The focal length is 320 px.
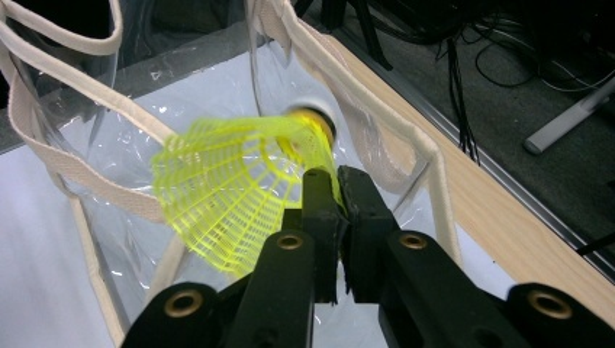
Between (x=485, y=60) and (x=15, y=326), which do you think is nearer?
(x=15, y=326)

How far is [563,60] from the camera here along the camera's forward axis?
1404 mm

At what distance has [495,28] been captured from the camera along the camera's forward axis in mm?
1523

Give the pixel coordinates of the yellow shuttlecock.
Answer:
(232, 180)

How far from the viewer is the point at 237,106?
0.39 meters

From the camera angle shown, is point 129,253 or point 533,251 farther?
point 533,251

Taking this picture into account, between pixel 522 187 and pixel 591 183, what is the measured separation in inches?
10.17

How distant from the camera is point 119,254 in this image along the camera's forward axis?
297mm

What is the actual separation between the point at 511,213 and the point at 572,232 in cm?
93.0

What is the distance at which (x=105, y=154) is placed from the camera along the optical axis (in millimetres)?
339

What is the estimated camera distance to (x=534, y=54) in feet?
4.68

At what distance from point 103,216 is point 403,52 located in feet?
4.65

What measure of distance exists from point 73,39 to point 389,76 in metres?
1.32

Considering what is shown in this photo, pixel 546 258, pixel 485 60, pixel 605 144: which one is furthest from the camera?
pixel 485 60

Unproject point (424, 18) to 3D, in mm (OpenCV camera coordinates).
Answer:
(525, -696, 1403)

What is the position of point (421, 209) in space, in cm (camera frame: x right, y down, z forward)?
(12.4, 3.9, 34.1)

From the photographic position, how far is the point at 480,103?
129.1cm

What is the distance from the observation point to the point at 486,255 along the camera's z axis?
318mm
